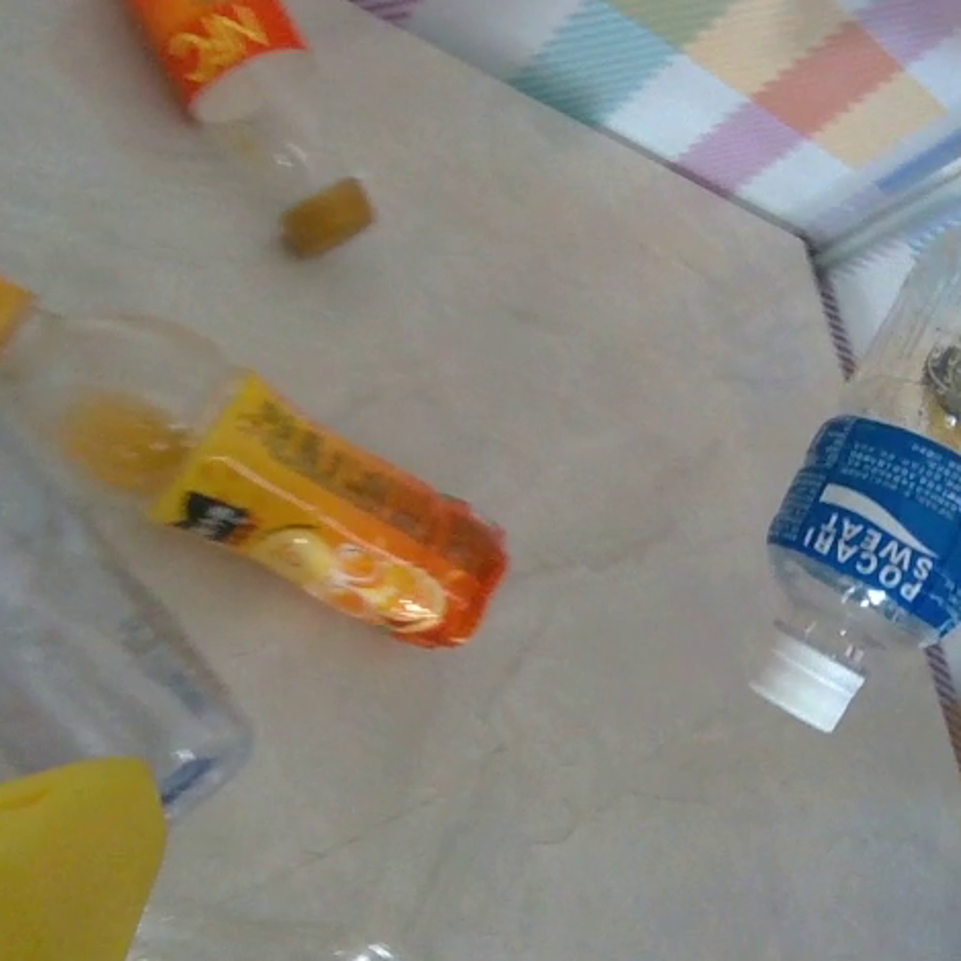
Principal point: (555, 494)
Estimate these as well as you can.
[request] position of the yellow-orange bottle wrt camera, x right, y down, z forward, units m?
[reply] (-0.087, 0.007, 0.276)
